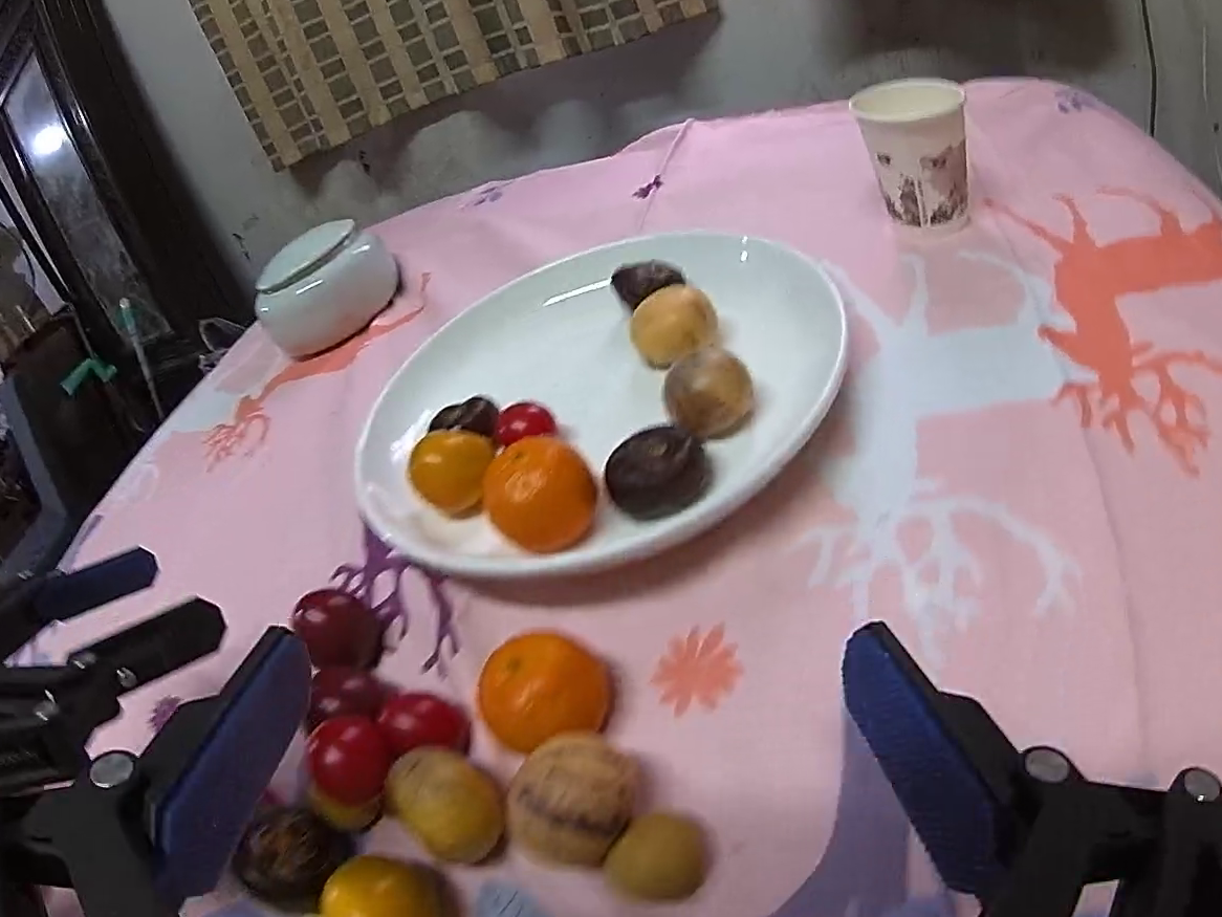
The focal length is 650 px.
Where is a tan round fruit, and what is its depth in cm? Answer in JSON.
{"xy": [574, 788], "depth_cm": 15.6}
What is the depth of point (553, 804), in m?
0.154
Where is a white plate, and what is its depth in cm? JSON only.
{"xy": [550, 339], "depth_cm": 39.0}
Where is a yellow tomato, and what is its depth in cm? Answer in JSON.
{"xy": [376, 901], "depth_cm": 14.8}
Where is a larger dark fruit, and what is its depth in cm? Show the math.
Pixel: (661, 471)
Edges: (607, 491), (705, 452)
Size in the image = √((705 - 607)² + (491 - 452)²) = 105 px
Real size ≈ 4.0 cm
Distance from the camera = focal length · real size / size in the image = 650 · 4.0 / 105 = 24.8 cm
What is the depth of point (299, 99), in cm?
103.8
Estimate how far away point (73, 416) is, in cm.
149.4
